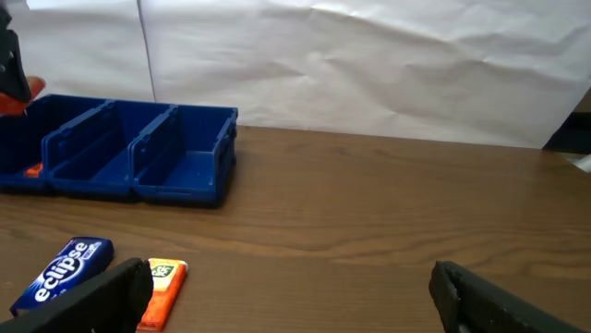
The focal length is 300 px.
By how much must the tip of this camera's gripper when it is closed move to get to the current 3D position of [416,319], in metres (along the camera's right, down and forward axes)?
(0.110, 0.105, 0.171)

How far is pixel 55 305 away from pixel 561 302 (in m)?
0.406

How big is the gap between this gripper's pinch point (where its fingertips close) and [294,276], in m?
0.216

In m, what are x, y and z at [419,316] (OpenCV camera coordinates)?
(0.114, 0.134, 0.273)

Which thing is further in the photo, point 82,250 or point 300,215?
point 300,215

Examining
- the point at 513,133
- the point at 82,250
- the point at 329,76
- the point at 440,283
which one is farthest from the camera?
the point at 513,133

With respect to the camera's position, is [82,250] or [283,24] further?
[283,24]

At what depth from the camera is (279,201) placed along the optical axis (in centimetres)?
40.9

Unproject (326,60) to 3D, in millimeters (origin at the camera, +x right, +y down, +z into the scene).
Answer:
(57, -191, 532)

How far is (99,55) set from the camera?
0.541 metres

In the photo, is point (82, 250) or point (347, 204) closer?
point (82, 250)

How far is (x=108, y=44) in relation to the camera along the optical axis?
0.531m

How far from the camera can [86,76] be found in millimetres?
562

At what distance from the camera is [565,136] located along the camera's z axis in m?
0.609

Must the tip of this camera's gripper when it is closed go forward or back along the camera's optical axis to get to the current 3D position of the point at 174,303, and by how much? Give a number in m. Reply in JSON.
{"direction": "forward", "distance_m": 0.167}

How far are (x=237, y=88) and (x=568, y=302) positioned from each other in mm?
539

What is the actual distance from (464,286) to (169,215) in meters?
0.348

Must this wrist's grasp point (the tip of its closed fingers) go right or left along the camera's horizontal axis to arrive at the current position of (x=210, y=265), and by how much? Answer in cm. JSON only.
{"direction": "left", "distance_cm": 8.5}

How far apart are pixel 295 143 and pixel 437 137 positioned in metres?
0.288

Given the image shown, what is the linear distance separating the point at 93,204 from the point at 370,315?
34.4cm

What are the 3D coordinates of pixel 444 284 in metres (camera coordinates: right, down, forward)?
(0.045, 0.034, 0.090)

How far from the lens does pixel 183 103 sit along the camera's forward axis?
1.903 ft

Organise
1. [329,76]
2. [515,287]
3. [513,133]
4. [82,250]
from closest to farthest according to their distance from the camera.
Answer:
[82,250]
[515,287]
[329,76]
[513,133]

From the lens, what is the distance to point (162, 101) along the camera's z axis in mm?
580

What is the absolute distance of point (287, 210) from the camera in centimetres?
39.2

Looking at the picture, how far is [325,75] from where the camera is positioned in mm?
545

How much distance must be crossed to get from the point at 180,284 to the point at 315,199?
20.4 centimetres
